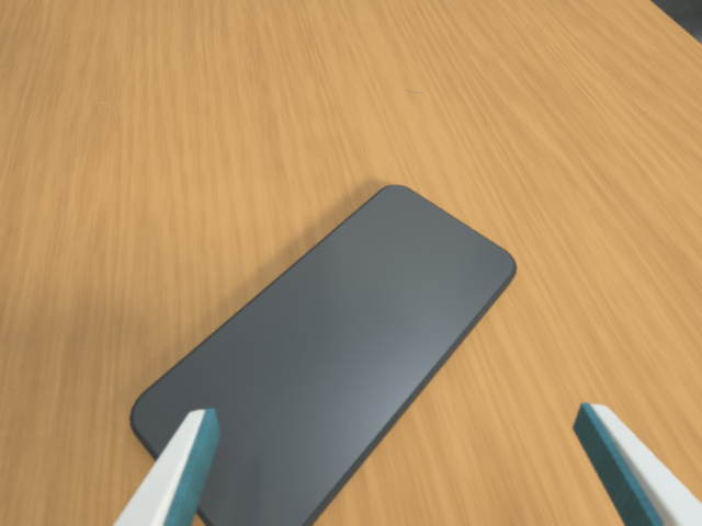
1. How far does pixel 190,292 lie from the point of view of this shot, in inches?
7.1
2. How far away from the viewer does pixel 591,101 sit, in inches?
9.8
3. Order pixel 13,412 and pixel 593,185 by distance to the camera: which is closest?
pixel 13,412
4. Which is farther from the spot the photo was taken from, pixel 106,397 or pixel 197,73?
pixel 197,73
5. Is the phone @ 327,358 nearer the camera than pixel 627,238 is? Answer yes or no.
Yes
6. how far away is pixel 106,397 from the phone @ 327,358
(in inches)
3.2
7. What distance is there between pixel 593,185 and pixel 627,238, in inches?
1.3
